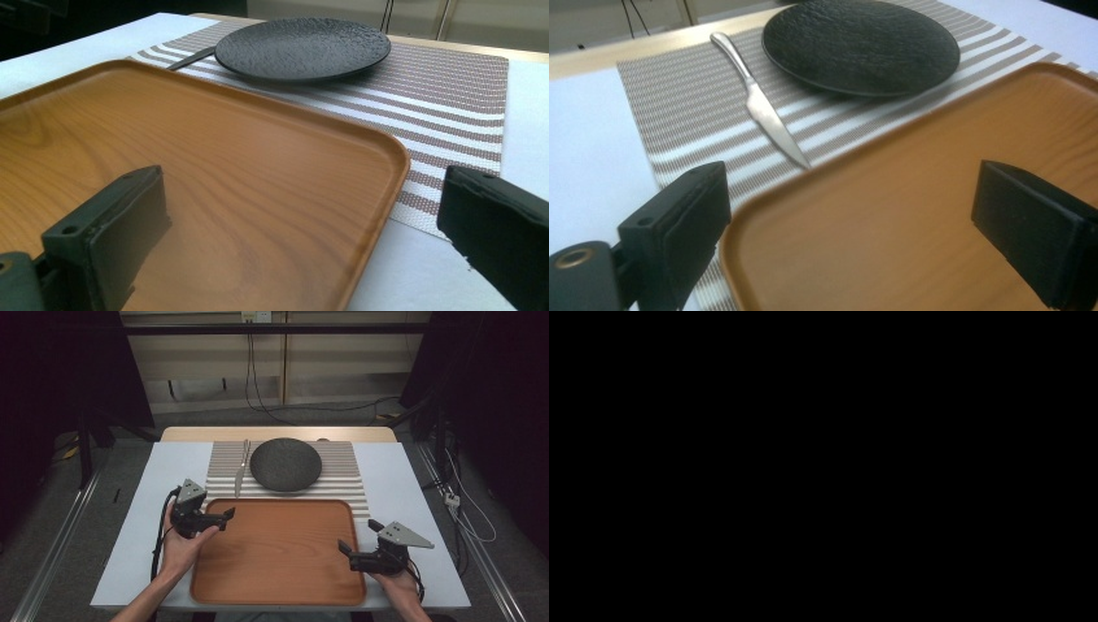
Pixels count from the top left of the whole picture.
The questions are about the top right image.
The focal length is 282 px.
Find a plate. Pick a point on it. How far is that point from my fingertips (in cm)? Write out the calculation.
Where the fingertips would meet: pixel (847, 174), depth ≈ 11.4 cm
Plate: pixel (860, 45), depth ≈ 31.3 cm
Ahead = object depth − fingertip depth = 31.3 − 11.4 = 19.9 cm
Right of the fingertips ≈ 3.1 cm
Down from the fingertips ≈ -13.1 cm
Straight-line distance = √(ahead² + right² + down²) = √(19.9² + 3.1² + (-13.1)²) = 24.0 cm
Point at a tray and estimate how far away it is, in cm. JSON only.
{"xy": [910, 195], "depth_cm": 19.5}
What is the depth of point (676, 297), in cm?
6.4
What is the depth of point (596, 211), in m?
0.18
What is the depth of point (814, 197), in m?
0.19
